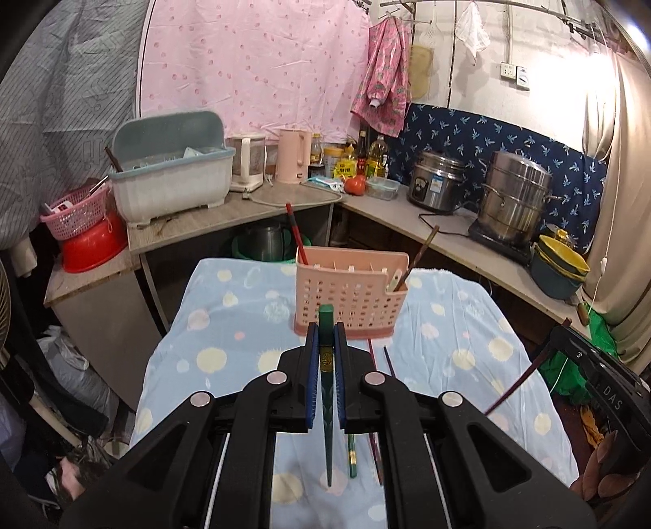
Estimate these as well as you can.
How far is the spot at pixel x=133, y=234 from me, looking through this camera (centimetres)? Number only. 55.1
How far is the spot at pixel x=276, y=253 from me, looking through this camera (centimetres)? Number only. 102.8
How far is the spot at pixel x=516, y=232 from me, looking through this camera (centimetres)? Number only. 73.2
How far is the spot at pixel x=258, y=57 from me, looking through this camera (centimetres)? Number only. 75.4
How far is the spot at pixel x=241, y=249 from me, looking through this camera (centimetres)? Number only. 102.9
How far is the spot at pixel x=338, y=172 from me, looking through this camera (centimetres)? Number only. 118.6
